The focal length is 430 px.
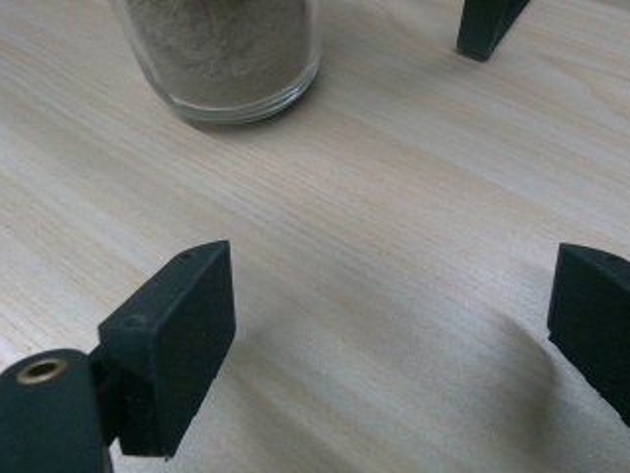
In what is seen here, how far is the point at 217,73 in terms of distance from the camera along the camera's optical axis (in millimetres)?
155

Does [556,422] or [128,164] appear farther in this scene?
[128,164]

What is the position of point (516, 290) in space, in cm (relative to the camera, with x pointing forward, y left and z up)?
(13.2, -6.5, -1.7)

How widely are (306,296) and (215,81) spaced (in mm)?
84

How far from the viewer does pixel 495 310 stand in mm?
129

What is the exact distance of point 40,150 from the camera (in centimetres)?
18.3

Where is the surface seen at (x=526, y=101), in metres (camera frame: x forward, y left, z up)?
(0.175, -0.090, 0.058)

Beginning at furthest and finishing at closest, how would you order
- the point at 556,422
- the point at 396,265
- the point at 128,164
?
the point at 128,164, the point at 396,265, the point at 556,422

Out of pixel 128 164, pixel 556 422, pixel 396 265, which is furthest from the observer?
pixel 128 164

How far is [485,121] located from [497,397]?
110 millimetres

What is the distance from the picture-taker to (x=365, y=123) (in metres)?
0.177

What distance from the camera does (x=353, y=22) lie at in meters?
0.216

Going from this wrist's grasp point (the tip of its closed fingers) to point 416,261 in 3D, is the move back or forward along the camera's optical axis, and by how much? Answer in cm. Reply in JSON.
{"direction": "forward", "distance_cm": 3.0}

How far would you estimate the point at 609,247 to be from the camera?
136mm

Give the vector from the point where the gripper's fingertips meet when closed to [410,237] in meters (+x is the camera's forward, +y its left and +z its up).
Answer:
(0.035, -0.015, 0.006)

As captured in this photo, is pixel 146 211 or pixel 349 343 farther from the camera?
pixel 146 211

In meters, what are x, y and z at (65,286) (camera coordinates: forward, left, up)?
(0.147, 0.081, -0.017)

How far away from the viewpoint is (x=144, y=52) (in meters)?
0.156

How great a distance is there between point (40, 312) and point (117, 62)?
5.09 inches

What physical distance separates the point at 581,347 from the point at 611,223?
7.8 centimetres

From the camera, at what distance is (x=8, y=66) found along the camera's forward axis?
0.217 metres

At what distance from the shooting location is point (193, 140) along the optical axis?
7.06 inches

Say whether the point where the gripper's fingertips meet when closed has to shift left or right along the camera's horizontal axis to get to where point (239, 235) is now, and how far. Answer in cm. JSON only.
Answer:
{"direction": "left", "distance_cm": 4.5}

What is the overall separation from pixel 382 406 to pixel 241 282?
59mm

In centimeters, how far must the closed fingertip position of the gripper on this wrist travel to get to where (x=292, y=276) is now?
4.1

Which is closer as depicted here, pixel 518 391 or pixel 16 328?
pixel 518 391

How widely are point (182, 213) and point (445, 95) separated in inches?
4.69
